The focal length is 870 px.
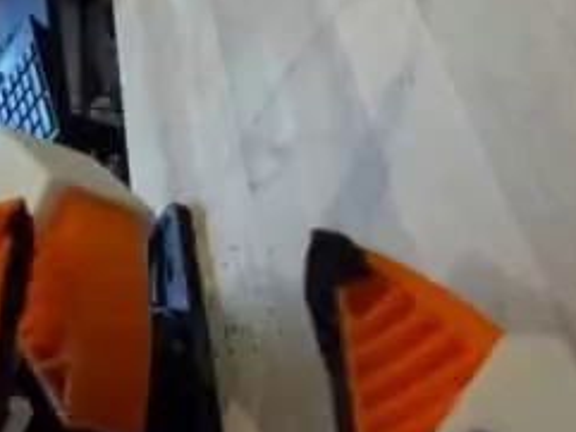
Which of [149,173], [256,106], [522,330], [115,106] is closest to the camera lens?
[522,330]

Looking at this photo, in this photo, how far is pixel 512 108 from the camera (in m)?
0.32

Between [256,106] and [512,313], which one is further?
[256,106]

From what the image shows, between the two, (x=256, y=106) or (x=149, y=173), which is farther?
(x=149, y=173)

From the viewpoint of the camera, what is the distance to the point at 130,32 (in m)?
0.68

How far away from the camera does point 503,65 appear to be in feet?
1.08

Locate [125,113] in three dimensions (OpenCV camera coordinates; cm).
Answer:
(-12.3, -7.8, 64.9)

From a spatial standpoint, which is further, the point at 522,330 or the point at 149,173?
the point at 149,173

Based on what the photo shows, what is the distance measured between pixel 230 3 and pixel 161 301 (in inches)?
7.41

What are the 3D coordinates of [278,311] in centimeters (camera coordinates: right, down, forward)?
(-0.6, 4.5, 41.6)

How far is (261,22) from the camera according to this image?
1.630 ft

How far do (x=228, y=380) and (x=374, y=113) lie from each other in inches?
6.01

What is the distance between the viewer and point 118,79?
2.219ft

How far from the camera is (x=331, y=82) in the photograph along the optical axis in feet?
1.39

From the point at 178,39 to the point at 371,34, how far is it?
0.736 ft

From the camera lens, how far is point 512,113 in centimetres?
32.2

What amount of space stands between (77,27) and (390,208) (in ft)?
1.61

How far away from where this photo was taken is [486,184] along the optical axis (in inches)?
12.80

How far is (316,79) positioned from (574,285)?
7.43 inches

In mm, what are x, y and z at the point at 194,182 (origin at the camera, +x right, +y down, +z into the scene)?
(-56, -20, 522)

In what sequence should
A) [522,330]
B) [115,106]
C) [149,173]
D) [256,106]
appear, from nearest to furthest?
1. [522,330]
2. [256,106]
3. [149,173]
4. [115,106]

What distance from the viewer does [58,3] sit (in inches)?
29.47

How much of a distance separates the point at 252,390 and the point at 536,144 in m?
0.18
